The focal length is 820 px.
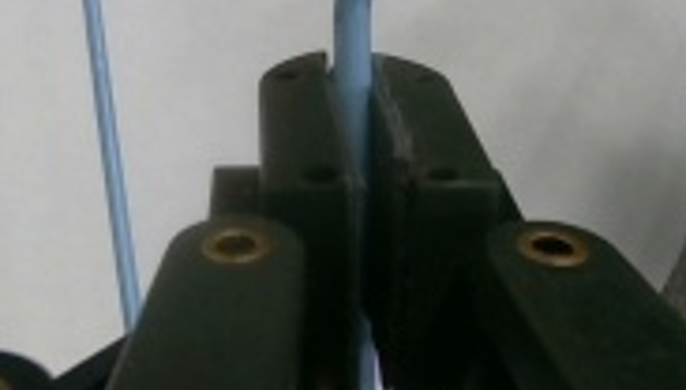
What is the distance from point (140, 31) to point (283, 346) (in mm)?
312

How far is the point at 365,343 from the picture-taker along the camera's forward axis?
98 mm

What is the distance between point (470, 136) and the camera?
0.10 metres

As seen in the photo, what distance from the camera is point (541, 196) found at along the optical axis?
0.42m

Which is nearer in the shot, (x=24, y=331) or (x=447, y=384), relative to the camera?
(x=447, y=384)

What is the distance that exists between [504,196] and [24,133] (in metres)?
0.26

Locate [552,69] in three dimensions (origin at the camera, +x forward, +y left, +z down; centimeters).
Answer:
(46.7, -11.8, -7.1)

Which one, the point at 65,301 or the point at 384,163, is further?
the point at 65,301

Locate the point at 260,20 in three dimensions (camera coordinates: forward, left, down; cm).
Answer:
(38.6, 3.9, -8.3)

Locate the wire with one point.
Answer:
(357, 110)

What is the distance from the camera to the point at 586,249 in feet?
0.26

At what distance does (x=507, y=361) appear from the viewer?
0.236 feet

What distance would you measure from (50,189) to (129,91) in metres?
0.06

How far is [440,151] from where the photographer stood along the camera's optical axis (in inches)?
3.60

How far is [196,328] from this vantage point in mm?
66

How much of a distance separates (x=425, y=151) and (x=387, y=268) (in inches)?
0.53

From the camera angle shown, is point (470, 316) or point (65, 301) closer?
point (470, 316)

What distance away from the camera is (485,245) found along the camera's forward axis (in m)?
0.08
